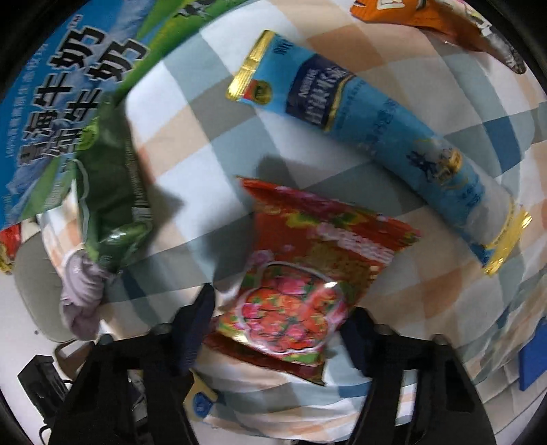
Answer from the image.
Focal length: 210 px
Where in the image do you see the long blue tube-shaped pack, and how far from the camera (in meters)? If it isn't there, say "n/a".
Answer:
column 376, row 136, 0.08 metres
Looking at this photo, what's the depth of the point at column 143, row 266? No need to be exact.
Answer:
I'd say 0.15 metres.
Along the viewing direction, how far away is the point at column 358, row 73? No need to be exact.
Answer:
Roughly 0.08 metres from the viewpoint.
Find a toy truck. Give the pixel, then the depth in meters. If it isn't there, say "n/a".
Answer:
n/a
